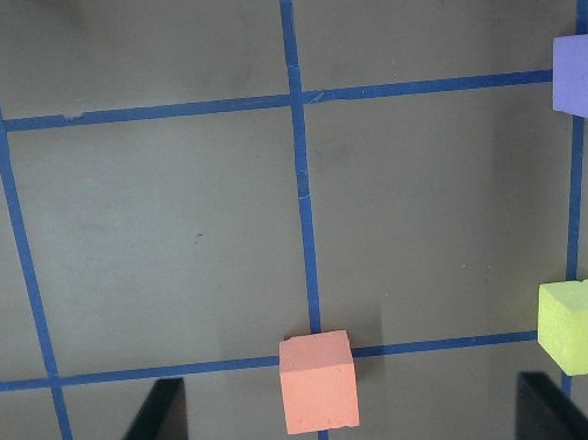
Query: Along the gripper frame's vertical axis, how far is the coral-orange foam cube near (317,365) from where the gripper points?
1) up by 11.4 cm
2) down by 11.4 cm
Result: 2)
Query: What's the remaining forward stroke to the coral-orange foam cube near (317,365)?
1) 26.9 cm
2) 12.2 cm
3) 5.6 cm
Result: 1)
